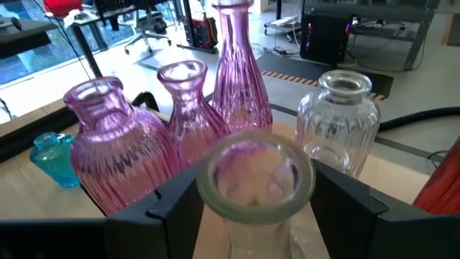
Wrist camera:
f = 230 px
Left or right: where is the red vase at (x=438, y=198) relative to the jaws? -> Right.
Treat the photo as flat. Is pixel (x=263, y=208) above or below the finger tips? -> Below.
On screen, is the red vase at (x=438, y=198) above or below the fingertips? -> Below.
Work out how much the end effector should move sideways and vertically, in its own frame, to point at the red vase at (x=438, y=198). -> 118 mm right, 36 mm down.
